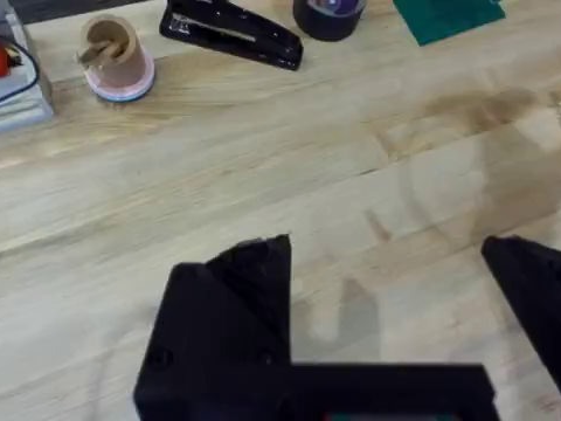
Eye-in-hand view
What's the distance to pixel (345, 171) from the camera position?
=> Close to 53.5 centimeters.
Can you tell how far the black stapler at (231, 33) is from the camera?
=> 53.8 centimeters from the camera.
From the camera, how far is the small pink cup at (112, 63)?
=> The depth is 45.5 centimeters.
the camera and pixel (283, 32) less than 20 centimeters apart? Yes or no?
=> no
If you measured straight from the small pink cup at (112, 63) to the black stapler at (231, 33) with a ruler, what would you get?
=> Around 15.8 centimeters.
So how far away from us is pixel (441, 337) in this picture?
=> Roughly 49.0 centimeters from the viewpoint.
